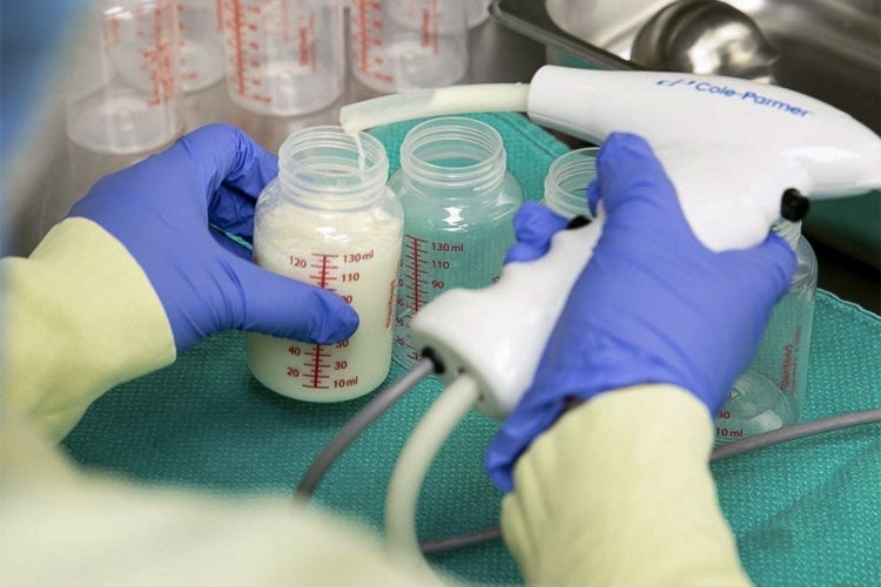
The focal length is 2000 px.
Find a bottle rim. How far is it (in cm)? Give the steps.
Position in the image: (333, 164)
Opposite edges: (278, 157), (388, 171)
Apparent span = sqrt((388 - 278)^2 + (171 - 157)^2) = 111 px
Actual span ≈ 4.2 cm
Distance from the camera = focal length * actual span / apparent span = 2000 * 4.2 / 111 = 75.7 cm
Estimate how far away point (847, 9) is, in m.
1.056
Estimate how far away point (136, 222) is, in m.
0.732
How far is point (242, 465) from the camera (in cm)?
75.7
